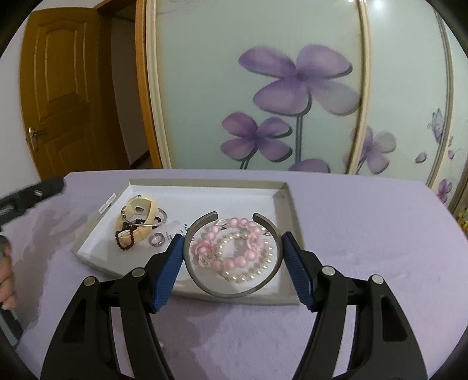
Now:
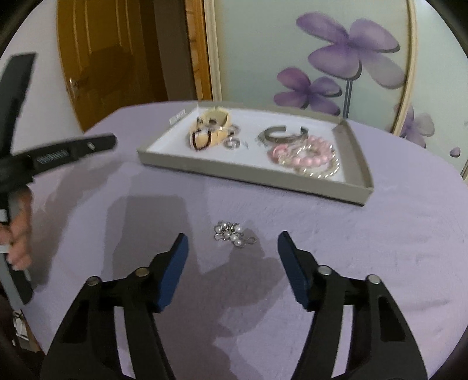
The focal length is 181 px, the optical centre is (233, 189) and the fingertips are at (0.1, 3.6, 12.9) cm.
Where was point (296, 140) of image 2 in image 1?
[223, 229]
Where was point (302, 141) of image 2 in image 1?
[229, 229]
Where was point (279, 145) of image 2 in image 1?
[203, 240]
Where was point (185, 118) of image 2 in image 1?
[116, 201]
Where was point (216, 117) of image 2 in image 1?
[141, 205]
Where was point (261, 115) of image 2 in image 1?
[191, 192]
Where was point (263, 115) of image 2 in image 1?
[193, 192]
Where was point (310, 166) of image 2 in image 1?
[233, 268]
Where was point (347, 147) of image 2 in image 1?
[288, 220]
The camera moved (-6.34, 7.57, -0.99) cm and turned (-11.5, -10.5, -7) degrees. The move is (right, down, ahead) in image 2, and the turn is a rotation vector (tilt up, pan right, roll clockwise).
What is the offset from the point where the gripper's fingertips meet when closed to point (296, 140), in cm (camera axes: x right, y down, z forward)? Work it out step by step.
In image 1: (223, 229)
Lens distortion: too large to triangulate
Estimated depth ~ 23.1 cm
Right of the camera ~ 8.7 cm
Down from the camera ~ -6.7 cm
From the fingertips = (right, down, depth) - fingertips = (8.7, -6.7, 23.1) - (0.1, 3.6, 12.9) = (8.6, -10.3, 10.2) cm
Between the fingers? no
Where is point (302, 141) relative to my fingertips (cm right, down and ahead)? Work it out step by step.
In image 1: (229, 229)
Lens distortion: too large to triangulate
Estimated depth ~ 23.1 cm
Right of the camera ~ 9.5 cm
Down from the camera ~ -6.7 cm
From the fingertips = (right, down, depth) - fingertips = (9.5, -6.7, 23.1) - (0.1, 3.6, 12.9) = (9.4, -10.3, 10.2) cm
Between the fingers? no
